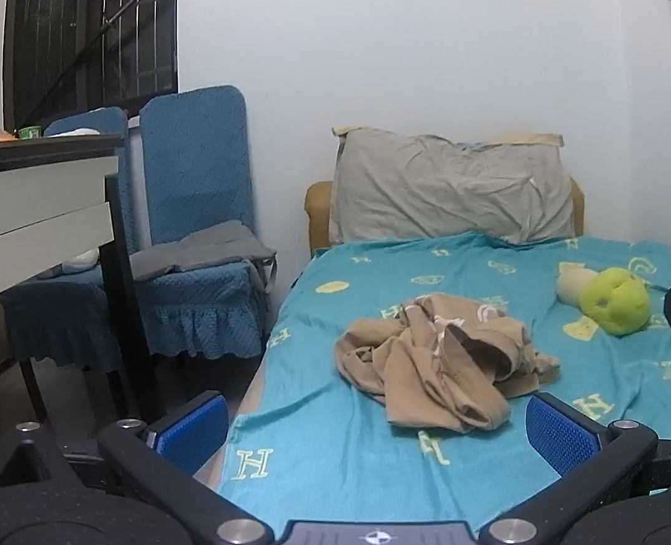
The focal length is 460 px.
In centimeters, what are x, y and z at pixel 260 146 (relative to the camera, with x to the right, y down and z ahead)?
(-24.3, -39.9, 143.4)

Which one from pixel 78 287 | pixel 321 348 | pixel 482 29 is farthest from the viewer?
pixel 482 29

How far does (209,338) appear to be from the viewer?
1149mm

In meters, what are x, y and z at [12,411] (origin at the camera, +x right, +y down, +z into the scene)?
(-1.110, 0.452, 1.245)

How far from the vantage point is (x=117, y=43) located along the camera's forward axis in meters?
1.445

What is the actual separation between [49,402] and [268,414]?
4.038ft

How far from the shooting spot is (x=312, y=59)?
1.348 meters

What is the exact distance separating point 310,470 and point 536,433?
33.3cm

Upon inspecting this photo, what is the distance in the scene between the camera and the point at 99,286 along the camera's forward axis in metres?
1.101

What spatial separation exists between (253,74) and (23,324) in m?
1.033

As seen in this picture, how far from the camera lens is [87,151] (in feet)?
2.215

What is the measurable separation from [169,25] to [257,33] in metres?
0.346

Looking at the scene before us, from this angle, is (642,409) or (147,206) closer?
(642,409)

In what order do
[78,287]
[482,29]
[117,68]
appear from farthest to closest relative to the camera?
[117,68] > [482,29] > [78,287]

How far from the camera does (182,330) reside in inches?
44.86

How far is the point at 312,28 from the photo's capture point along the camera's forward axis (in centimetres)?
132.3

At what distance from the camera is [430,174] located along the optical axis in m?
1.196

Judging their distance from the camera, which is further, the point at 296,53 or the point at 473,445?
the point at 296,53

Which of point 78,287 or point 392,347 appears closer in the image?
point 392,347

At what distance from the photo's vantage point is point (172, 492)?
0.232 feet

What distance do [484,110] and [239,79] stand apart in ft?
2.575

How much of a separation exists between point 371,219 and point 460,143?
0.360 metres

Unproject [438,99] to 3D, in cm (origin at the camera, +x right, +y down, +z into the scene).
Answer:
(31.1, -53.9, 134.2)
